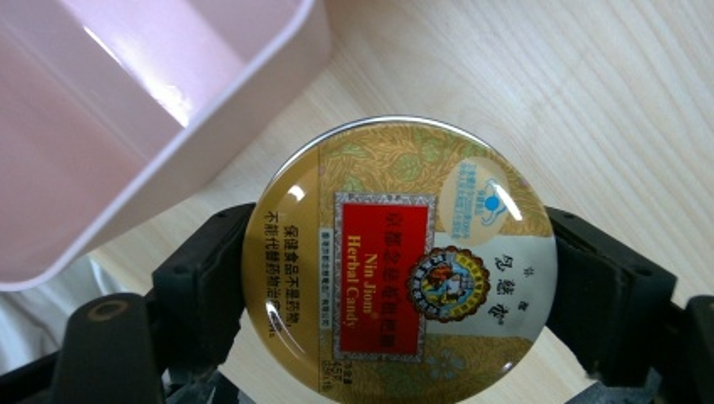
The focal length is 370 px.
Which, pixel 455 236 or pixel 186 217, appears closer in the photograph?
pixel 455 236

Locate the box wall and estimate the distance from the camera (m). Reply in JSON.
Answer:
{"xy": [127, 127], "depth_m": 0.230}

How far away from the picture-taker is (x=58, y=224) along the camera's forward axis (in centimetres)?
24.4

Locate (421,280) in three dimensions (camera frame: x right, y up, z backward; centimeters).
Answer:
(1.3, -1.5, -7.1)

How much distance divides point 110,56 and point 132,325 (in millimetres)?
230

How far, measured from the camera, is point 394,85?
8.92 inches

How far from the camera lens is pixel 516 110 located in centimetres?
23.0

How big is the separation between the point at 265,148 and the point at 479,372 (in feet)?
0.64

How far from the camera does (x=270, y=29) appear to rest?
217mm

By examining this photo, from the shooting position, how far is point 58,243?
247 millimetres

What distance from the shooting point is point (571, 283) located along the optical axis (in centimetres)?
7.1

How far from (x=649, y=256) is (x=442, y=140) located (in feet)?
0.89

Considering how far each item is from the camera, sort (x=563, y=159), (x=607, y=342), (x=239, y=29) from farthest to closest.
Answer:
(x=563, y=159) → (x=239, y=29) → (x=607, y=342)

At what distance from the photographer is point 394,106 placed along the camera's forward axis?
0.754ft

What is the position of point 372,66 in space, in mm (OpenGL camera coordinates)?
(11, 84, -224)

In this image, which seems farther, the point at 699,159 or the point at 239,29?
the point at 699,159

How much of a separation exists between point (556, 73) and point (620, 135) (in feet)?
0.20

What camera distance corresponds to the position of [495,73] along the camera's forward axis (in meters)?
0.23

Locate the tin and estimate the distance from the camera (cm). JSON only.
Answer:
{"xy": [401, 253], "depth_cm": 7.0}
